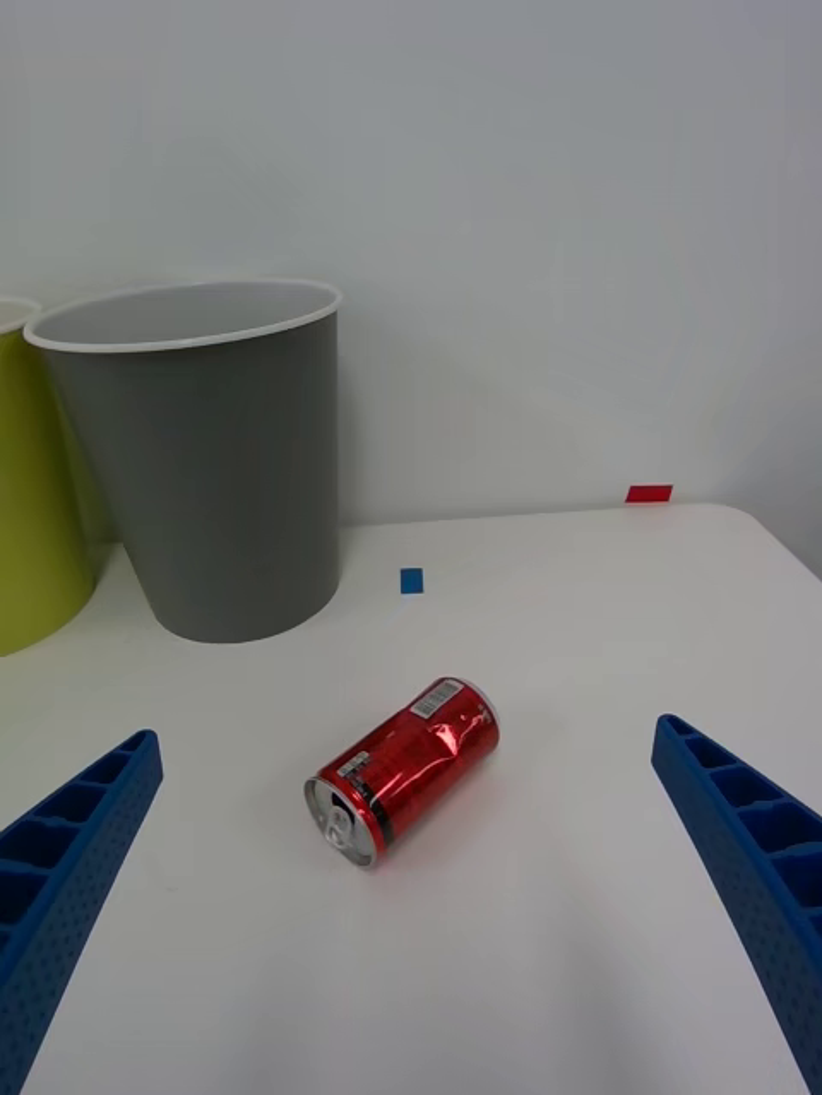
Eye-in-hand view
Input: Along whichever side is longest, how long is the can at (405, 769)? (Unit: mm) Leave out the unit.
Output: 113
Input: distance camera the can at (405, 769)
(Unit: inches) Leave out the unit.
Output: 13.3
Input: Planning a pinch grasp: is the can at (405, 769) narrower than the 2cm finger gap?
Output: no
